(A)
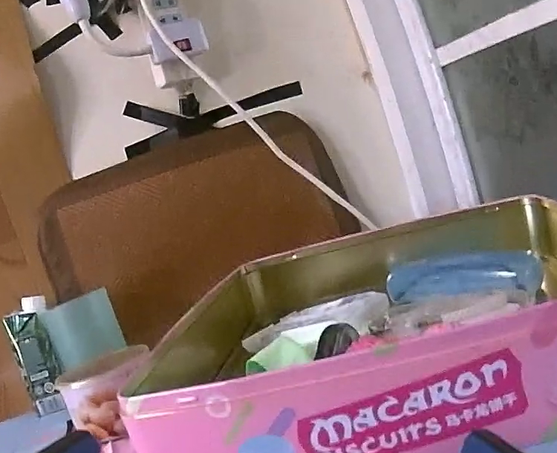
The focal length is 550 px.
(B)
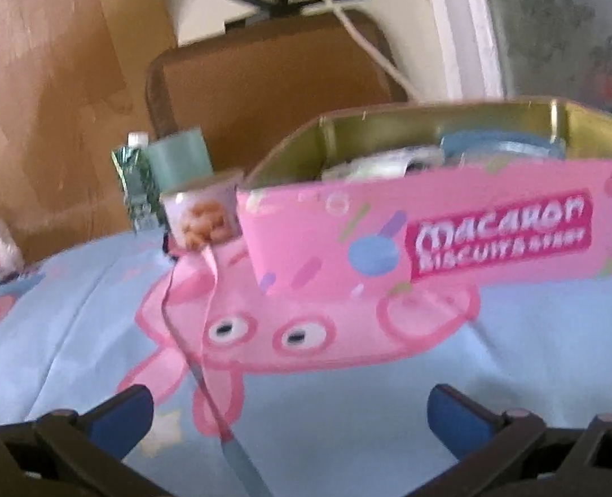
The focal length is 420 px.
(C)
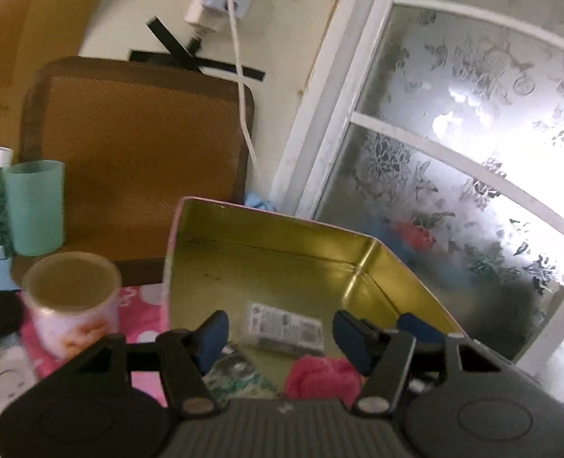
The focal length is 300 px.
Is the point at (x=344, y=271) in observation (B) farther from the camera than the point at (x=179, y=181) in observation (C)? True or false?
False
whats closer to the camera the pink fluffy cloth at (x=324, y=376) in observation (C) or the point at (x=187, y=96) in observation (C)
The pink fluffy cloth at (x=324, y=376) in observation (C)
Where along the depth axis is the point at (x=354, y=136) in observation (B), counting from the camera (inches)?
Around 20.1 inches
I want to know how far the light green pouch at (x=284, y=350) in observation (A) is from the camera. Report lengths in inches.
Around 14.6 inches
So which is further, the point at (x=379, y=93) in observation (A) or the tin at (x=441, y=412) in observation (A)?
The point at (x=379, y=93) in observation (A)
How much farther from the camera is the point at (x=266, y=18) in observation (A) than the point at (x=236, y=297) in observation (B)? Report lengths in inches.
17.5 inches
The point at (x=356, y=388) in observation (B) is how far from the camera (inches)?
Around 7.0 inches
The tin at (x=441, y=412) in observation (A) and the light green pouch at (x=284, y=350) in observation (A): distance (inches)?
Around 5.9 inches
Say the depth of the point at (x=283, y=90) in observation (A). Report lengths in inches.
Around 28.2 inches
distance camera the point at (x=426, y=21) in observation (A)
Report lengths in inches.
Around 26.4 inches
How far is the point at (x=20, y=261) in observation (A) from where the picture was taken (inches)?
Around 24.7 inches
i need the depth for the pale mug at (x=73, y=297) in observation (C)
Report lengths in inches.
Around 7.3 inches
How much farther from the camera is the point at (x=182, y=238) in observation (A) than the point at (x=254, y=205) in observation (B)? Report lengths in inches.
16.3 inches
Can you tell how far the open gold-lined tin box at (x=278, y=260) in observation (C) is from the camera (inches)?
Around 17.0 inches
